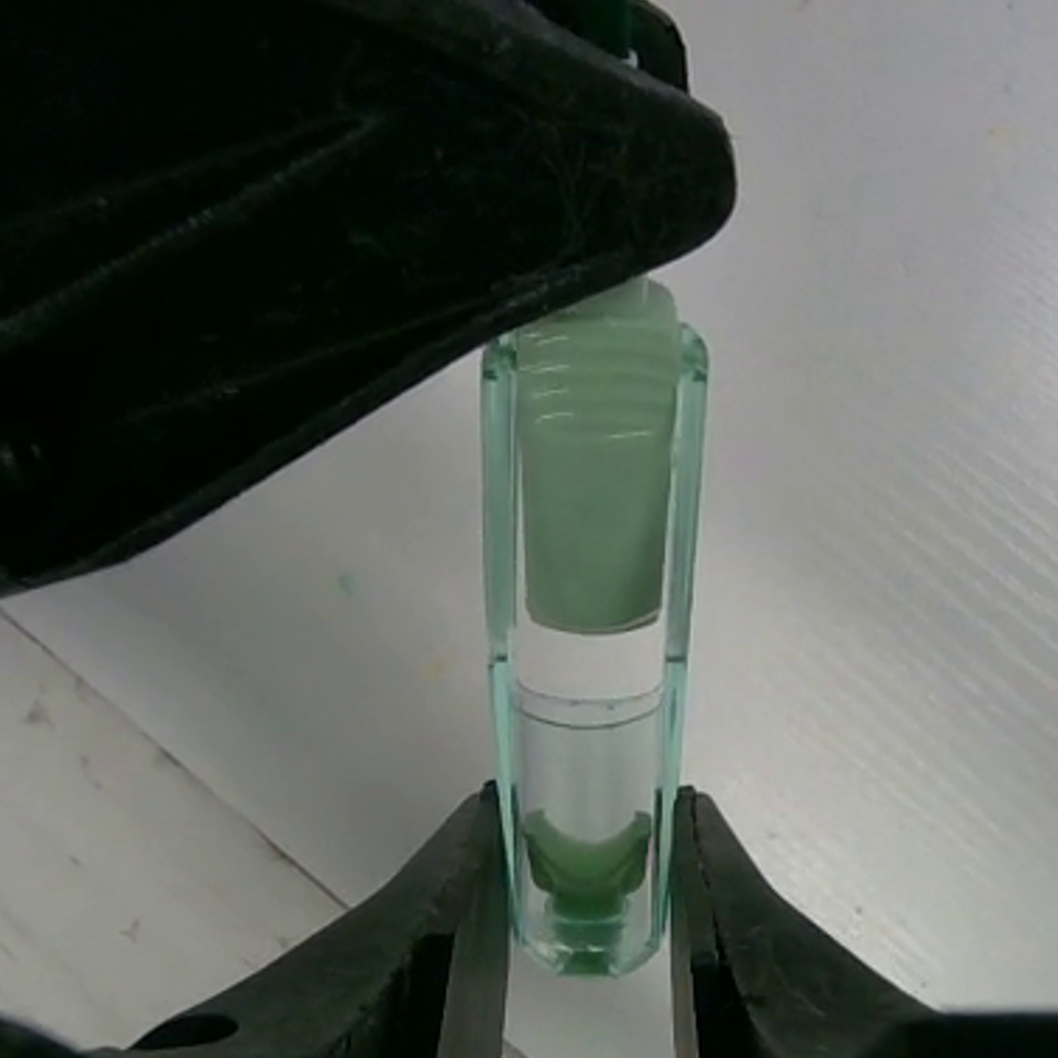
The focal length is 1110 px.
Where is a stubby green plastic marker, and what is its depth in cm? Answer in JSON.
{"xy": [590, 391], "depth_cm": 12.5}
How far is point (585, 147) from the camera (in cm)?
9.8
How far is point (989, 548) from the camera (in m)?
0.261
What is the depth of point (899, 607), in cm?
26.8
